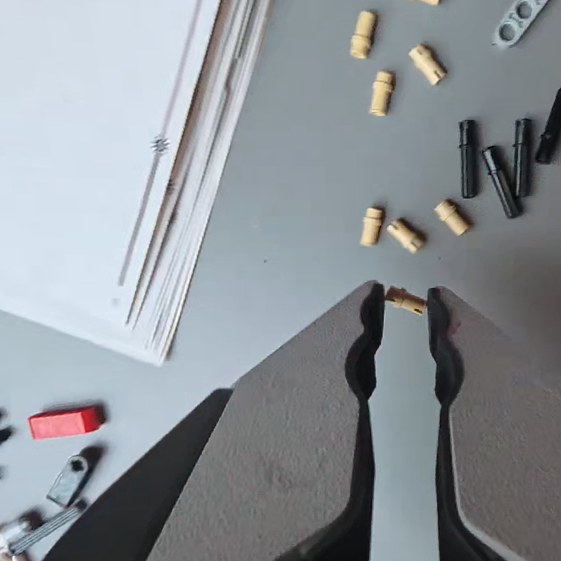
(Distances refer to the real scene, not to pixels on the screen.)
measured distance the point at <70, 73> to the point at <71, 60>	0.4 cm
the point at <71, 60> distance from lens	19.3 cm
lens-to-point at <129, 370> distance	20.3 cm
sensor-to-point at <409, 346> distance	17.7 cm
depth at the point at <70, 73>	19.4 cm
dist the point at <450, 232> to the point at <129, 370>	12.3 cm
